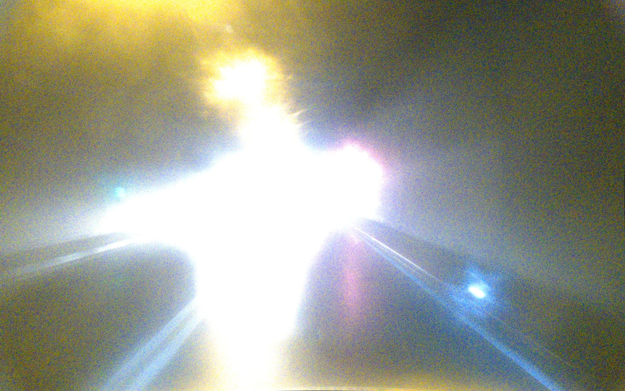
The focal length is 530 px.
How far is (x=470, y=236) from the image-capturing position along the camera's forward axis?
11658mm

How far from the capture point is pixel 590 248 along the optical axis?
7041mm

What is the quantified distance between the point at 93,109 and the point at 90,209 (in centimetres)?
286

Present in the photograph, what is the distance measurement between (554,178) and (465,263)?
2.72 meters

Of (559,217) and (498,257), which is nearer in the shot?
(559,217)

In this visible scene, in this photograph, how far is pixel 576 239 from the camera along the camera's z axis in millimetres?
7335

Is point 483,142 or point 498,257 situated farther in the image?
point 483,142

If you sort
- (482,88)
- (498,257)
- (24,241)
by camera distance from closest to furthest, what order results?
1. (498,257)
2. (482,88)
3. (24,241)

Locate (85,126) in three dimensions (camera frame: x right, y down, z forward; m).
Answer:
(-6.89, -1.85, 15.58)

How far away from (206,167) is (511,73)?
27.9 m

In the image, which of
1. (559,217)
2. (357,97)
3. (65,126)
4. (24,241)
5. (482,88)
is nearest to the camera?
(559,217)

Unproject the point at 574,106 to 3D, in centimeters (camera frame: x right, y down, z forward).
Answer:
(367, -117, 753)

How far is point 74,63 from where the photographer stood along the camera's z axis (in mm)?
13478

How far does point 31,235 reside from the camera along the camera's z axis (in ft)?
41.1

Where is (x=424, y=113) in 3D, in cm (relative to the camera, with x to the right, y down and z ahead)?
(318, -224, 1560)

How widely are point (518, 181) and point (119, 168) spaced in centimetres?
1427

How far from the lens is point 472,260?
10631mm

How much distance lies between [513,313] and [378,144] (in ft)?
64.9

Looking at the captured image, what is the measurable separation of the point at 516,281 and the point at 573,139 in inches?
91.5

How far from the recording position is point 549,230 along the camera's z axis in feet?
27.1

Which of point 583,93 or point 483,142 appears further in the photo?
point 483,142

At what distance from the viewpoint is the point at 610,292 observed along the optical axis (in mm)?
6328

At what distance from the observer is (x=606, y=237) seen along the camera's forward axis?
21.5 ft
